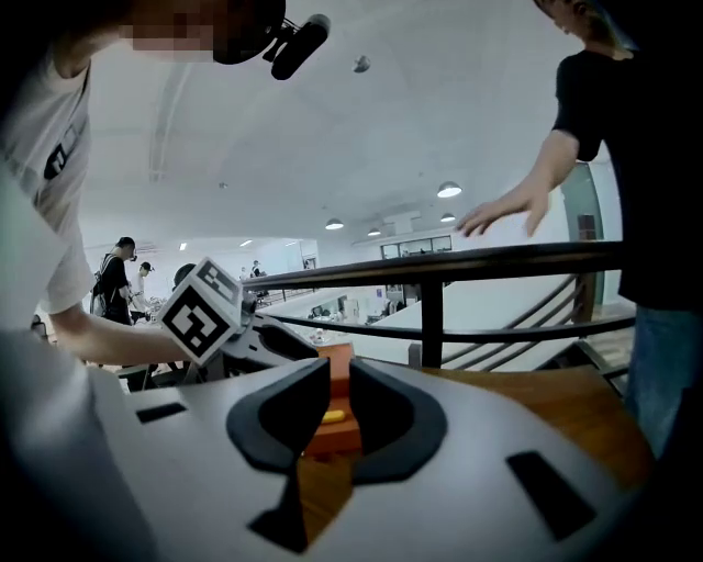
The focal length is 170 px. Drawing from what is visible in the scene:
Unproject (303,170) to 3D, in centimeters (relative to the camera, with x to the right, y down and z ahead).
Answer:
(-90.6, -220.7, 294.8)

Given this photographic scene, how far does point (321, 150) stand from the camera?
2528 mm

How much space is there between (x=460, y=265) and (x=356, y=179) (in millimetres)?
3879

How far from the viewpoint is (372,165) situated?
304.6 cm

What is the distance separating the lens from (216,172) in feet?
7.338

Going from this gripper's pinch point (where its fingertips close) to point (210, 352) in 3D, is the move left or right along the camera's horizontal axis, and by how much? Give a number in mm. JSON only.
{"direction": "left", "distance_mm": 121}

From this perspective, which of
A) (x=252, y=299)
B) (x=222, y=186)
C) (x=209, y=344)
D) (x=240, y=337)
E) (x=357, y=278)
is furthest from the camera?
(x=222, y=186)

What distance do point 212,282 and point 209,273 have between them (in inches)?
0.49

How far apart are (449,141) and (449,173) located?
110.8 cm

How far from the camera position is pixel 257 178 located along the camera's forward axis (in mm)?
2771

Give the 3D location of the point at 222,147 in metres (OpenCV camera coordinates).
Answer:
(-1.998, -2.094, 1.820)

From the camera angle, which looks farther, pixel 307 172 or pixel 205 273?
pixel 307 172

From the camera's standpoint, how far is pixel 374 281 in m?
0.476

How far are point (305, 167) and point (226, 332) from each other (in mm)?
3631

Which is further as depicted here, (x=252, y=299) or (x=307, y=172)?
(x=307, y=172)

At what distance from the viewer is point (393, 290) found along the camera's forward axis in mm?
6518

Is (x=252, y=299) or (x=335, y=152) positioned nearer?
(x=252, y=299)

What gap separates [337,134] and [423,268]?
3015mm

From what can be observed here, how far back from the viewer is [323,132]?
2.129 meters

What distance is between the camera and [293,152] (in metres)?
2.422

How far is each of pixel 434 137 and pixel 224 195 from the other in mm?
4212

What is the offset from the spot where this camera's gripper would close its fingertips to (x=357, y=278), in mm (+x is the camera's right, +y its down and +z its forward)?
(34, -57, 396)

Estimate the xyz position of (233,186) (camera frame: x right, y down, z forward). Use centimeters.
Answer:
(-230.0, -187.1, 266.4)

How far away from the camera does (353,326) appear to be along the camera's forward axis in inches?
22.50

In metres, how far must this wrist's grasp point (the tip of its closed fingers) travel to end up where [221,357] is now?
0.117

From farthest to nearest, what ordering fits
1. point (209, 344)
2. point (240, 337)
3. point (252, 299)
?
point (252, 299) → point (240, 337) → point (209, 344)
